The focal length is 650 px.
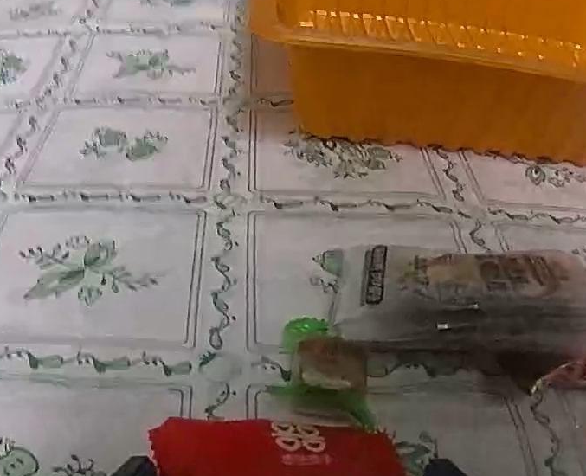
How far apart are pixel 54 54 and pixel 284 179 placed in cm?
18.6

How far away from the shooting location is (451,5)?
0.423 m

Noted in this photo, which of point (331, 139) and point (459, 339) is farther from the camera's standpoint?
point (331, 139)

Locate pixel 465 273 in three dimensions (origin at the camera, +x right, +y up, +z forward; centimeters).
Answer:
(5.3, -1.0, 19.3)

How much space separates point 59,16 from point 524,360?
0.373m

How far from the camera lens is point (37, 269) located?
223 millimetres

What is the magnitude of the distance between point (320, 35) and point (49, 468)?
184 millimetres

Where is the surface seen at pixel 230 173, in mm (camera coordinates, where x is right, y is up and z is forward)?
(-27, 28, 279)

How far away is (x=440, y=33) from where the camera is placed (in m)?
0.420

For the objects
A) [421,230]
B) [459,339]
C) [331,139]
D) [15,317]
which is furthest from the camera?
[331,139]

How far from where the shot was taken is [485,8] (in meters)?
0.423

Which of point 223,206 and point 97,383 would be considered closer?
point 97,383

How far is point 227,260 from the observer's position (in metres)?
0.234

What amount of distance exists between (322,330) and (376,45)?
11.7 cm

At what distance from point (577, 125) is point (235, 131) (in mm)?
164

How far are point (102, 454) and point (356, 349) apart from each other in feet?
0.260

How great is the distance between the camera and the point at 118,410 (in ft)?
0.590

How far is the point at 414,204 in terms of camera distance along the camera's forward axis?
270 mm

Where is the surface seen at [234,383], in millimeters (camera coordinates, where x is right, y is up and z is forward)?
(-18, -44, 192)

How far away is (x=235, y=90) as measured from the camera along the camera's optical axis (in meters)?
0.338

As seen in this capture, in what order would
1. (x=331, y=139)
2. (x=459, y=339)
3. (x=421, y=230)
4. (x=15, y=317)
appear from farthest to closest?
(x=331, y=139) > (x=421, y=230) > (x=15, y=317) > (x=459, y=339)

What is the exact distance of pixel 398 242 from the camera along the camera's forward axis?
251 millimetres
